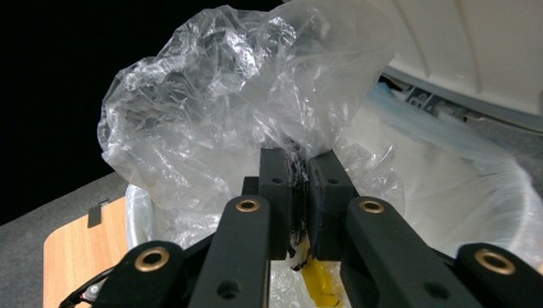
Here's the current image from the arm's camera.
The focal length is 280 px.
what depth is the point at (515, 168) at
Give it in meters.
0.143 m

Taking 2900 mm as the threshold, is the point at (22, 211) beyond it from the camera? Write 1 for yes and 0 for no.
0

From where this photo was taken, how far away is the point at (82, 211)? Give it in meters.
1.337 m

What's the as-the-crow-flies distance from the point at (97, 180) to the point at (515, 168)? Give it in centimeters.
171.1 cm

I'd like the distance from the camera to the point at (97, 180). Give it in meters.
1.484 m

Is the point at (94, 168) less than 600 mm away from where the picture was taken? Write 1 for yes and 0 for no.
0

